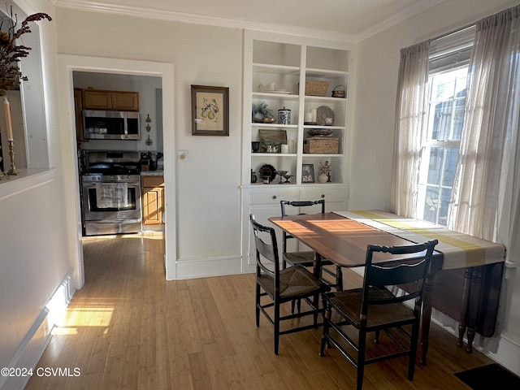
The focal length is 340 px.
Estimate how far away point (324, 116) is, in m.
3.965
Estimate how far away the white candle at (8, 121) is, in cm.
195.0
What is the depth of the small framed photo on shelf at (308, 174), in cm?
395.7
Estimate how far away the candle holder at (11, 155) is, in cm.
202.0
